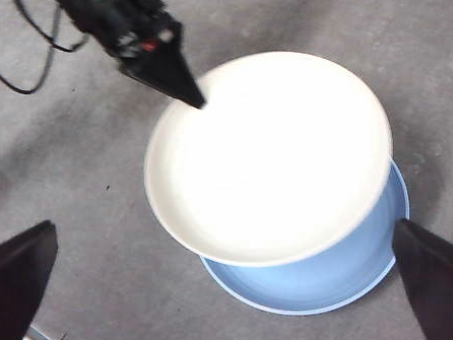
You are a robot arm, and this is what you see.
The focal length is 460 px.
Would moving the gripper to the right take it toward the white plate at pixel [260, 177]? yes
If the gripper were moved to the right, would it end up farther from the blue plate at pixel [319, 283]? no
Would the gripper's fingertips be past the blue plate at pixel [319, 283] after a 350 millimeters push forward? yes
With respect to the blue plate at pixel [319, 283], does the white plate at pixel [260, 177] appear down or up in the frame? up
